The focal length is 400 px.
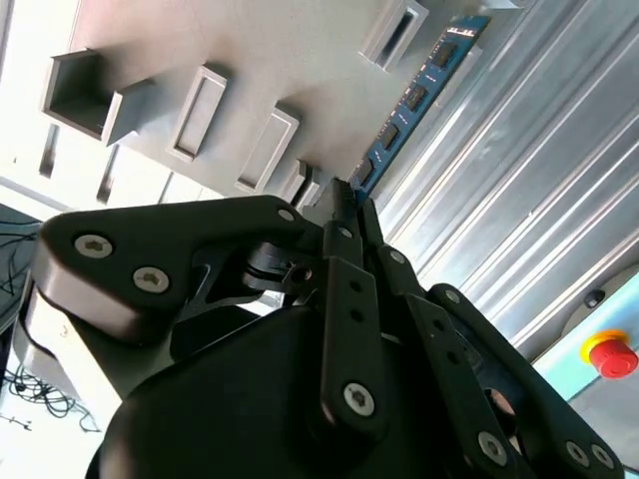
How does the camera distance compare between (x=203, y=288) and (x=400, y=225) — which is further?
(x=400, y=225)

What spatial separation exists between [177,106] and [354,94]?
0.109 metres

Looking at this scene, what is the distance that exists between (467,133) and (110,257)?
239mm

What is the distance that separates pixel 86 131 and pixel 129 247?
6.68 inches

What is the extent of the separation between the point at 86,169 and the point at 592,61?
1.092 feet

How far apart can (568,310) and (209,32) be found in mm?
343

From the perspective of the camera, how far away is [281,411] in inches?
2.59

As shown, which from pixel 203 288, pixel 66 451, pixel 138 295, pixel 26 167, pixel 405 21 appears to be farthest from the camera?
pixel 66 451

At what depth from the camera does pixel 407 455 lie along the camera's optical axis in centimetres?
6.9

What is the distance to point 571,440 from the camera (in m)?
0.086

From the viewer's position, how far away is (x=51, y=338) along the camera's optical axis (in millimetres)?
77

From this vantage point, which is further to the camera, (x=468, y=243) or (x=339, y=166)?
(x=468, y=243)

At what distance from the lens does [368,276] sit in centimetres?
10.3

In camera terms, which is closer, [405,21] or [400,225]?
[405,21]

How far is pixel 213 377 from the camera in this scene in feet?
0.216

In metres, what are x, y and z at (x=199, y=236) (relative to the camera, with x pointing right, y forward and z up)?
(-0.028, 0.093, 0.000)

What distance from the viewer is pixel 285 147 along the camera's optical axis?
244mm

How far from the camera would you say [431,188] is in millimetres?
277

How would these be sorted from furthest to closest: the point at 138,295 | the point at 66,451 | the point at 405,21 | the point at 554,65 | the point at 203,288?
1. the point at 66,451
2. the point at 554,65
3. the point at 405,21
4. the point at 203,288
5. the point at 138,295

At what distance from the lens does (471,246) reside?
301 mm

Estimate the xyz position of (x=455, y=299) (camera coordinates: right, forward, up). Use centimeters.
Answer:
(4.2, 12.2, -2.0)

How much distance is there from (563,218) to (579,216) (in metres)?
0.012

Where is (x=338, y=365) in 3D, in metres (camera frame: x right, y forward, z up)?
(0.004, 0.071, -0.023)
